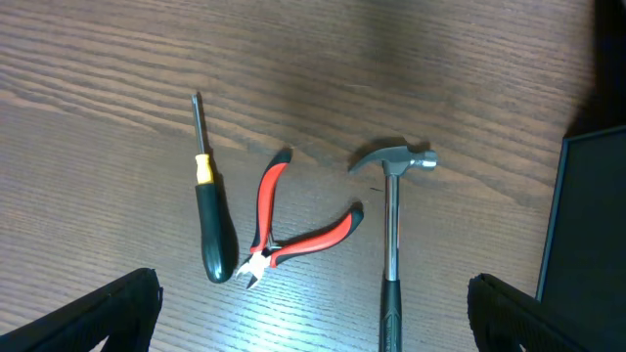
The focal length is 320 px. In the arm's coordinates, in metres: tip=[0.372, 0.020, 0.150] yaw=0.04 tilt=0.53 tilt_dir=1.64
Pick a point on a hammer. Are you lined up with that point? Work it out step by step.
Hammer: at (398, 159)
Where the gripper would land: (316, 234)
Gap right in the picture ≈ 0.061 m
Gap up in the picture ≈ 0.059 m
Picture right, in the arm's axes = (cos(yaw), sin(yaw)) = (cos(0.04), sin(0.04)) = (0.999, 0.040)
Picture up, in the arm's axes = (-sin(yaw), cos(yaw)) = (-0.040, 0.999)
Move = gap right * picture right + gap up * picture up = 0.061 * (0.999, 0.040) + 0.059 * (-0.040, 0.999) = (0.059, 0.061) m
New position = tip + move = (0.372, 0.020) + (0.059, 0.061) = (0.431, 0.081) m
Length of the move = sqrt(0.059^2 + 0.061^2) = 0.085 m
Lined up (within 0.02 m)? 0.085 >= 0.02, so no
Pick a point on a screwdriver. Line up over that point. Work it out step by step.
Screwdriver: at (218, 262)
Where the gripper would land: (316, 234)
Gap right in the picture ≈ -0.073 m
Gap up in the picture ≈ -0.021 m
Picture right, in the arm's axes = (cos(yaw), sin(yaw)) = (cos(0.04), sin(0.04)) = (0.999, 0.040)
Picture up, in the arm's axes = (-sin(yaw), cos(yaw)) = (-0.040, 0.999)
Move = gap right * picture right + gap up * picture up = -0.073 * (0.999, 0.040) + (-0.021) * (-0.040, 0.999) = (-0.072, -0.024) m
New position = tip + move = (0.372, 0.020) + (-0.072, -0.024) = (0.300, -0.004) m
Length of the move = sqrt((-0.072)^2 + (-0.024)^2) = 0.076 m
Already lined up (within 0.02 m)? 0.076 >= 0.02, so no
